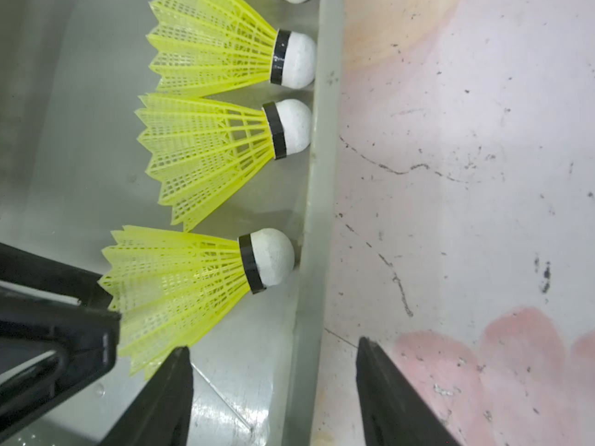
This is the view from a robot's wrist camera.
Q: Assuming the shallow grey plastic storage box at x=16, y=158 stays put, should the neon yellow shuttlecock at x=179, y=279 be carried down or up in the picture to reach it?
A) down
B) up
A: B
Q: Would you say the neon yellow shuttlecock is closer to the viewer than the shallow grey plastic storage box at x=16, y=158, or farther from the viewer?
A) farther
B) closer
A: B
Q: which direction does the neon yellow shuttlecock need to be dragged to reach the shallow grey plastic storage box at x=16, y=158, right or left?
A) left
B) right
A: A
